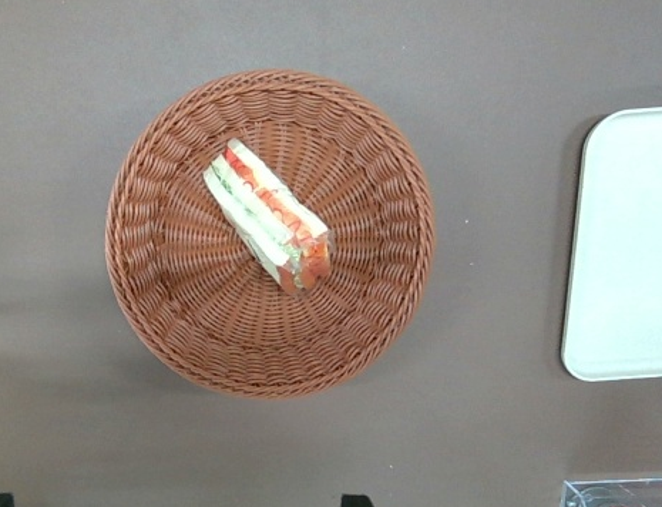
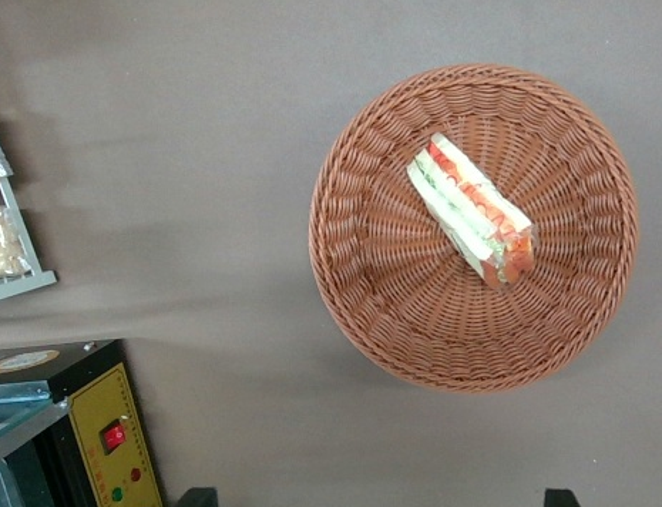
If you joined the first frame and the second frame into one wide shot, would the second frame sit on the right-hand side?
No.
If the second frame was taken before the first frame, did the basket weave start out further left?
No.
